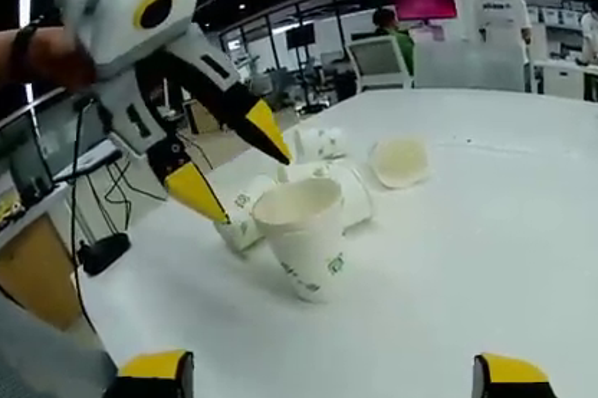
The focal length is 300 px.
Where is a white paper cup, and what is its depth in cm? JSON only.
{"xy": [311, 243], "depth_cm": 22.5}
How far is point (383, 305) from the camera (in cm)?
24.7
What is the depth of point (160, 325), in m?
0.265
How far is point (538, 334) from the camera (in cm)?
17.9
